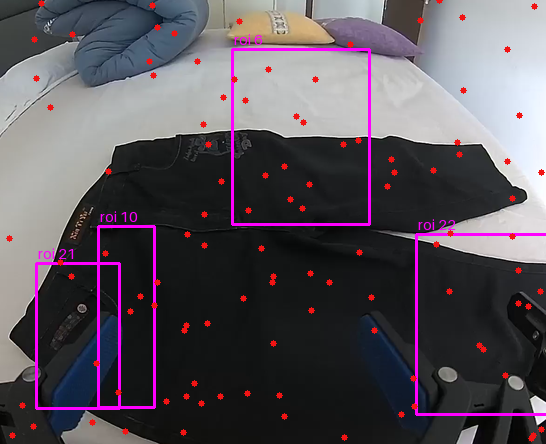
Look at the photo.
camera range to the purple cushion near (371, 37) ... 885 millimetres
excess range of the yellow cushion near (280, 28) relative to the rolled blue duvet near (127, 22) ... 223 millimetres
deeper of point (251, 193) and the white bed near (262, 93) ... The white bed near (262, 93)
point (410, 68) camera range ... 810 millimetres
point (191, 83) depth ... 647 millimetres
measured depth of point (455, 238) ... 293 millimetres
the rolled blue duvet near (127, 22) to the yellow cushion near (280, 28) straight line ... 565 millimetres
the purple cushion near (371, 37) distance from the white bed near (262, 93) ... 659 millimetres
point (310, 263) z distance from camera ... 259 millimetres
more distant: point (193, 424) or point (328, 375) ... Point (328, 375)
